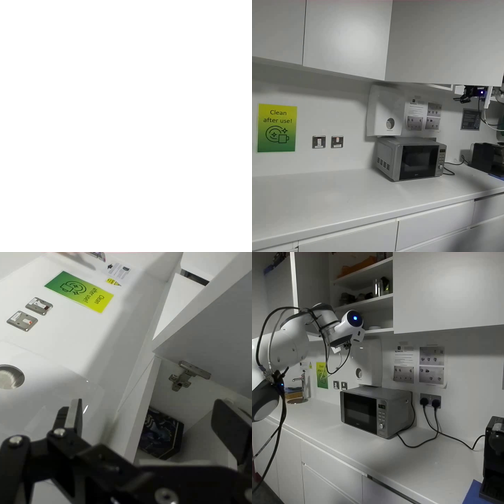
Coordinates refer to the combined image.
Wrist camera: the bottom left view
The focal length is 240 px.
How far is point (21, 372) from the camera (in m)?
0.59
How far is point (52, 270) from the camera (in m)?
1.20
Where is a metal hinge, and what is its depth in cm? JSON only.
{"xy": [182, 378], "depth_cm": 55.9}
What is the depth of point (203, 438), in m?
0.58
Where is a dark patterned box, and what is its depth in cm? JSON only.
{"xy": [163, 434], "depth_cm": 63.9}
